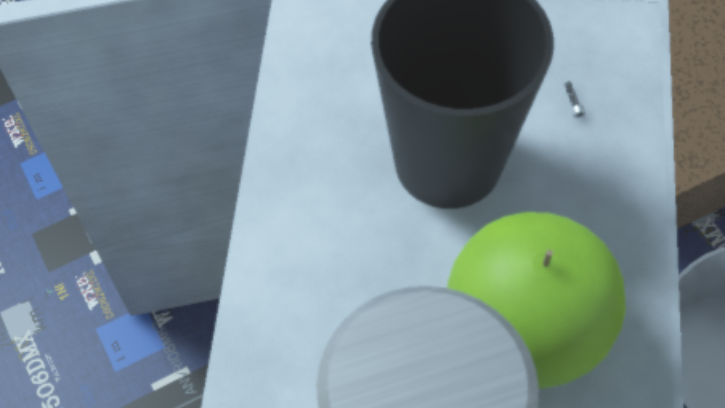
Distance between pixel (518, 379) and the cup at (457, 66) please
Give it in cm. ~19.1 cm
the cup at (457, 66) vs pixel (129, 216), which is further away Pixel (129, 216)
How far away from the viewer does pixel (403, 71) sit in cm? ~48.6 cm
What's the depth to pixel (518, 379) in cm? ~35.1 cm
